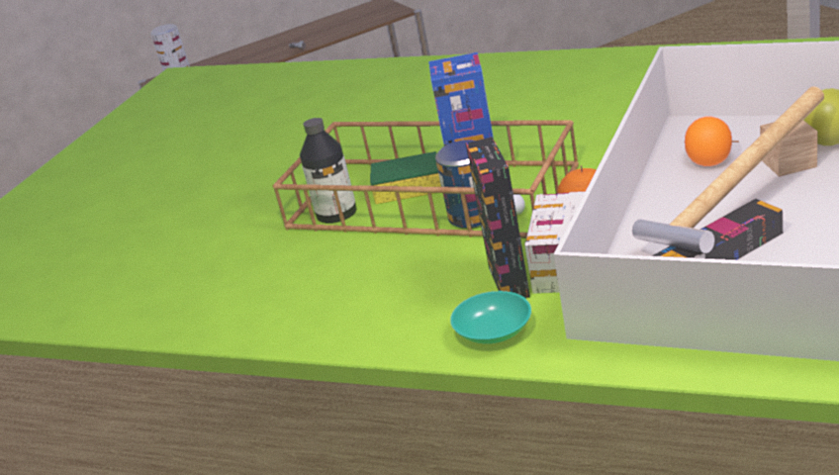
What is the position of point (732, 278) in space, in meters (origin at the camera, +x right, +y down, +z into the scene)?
(0.336, 0.044, 1.161)

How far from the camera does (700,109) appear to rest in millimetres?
1715

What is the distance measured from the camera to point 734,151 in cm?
160.0

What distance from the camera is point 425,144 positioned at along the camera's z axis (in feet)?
6.00

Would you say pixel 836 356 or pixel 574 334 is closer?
pixel 836 356

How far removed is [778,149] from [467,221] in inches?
17.29

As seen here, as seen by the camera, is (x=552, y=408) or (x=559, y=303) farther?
(x=552, y=408)

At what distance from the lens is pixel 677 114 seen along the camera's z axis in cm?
173.5

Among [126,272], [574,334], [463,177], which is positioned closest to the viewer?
[574,334]

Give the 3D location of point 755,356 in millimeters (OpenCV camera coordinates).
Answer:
(372, 132, 1199)

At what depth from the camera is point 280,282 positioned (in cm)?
153.0

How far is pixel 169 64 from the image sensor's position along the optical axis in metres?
2.65

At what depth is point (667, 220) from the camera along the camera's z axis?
1.47 m

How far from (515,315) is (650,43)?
10.897 ft

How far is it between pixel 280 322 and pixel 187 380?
1639 mm

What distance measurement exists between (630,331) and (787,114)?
413 millimetres

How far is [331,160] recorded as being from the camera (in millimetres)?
1604
